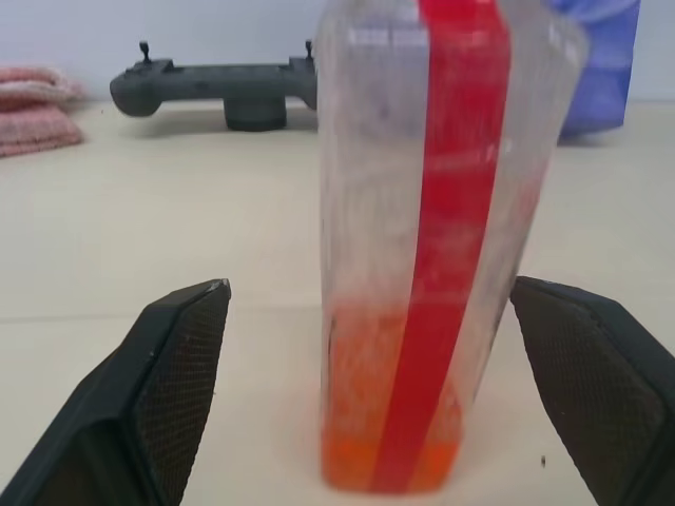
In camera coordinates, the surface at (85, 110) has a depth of 0.487 m.
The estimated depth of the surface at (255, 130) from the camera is 0.434 m.
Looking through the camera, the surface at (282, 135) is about 0.427 m away.
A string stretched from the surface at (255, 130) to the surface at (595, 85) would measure 0.330 m.
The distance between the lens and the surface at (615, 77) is 0.387 m.
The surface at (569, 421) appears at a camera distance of 0.078 m.
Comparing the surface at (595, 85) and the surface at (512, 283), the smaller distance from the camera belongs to the surface at (512, 283).
